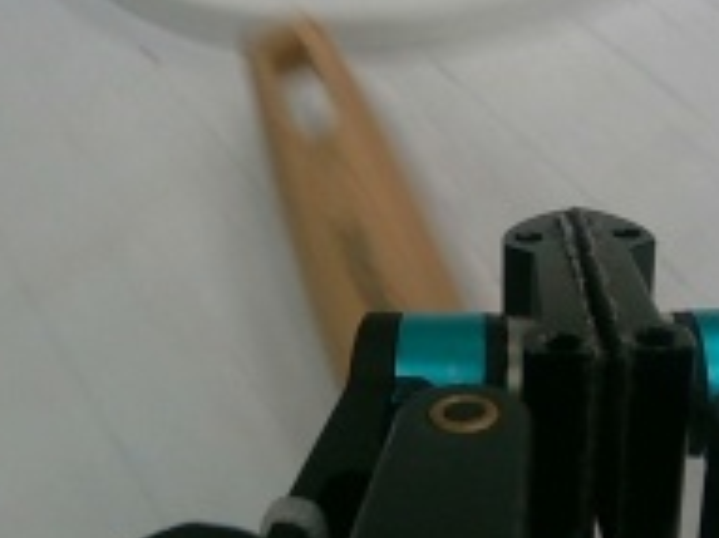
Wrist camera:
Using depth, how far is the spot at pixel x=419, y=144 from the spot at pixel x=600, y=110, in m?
Around 0.038 meters
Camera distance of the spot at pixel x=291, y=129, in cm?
Around 16.6 centimeters
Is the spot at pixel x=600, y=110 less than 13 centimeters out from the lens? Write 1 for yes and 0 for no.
0
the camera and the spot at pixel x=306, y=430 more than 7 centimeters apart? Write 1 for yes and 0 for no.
1
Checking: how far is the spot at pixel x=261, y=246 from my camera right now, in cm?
Around 16.4 centimeters
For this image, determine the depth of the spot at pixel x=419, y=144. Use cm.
Around 16.8 centimeters
